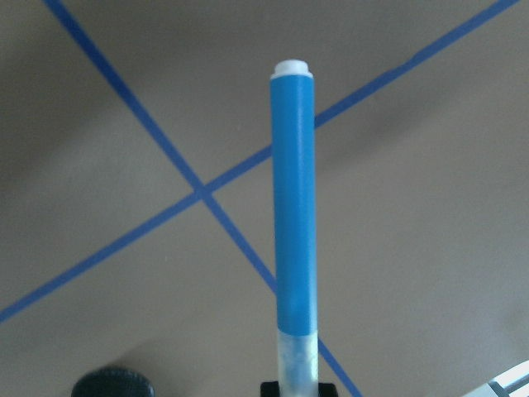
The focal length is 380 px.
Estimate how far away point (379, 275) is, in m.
0.392
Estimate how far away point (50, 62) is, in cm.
29.0
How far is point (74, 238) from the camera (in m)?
0.334
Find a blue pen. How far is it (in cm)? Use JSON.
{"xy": [291, 82], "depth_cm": 12.8}
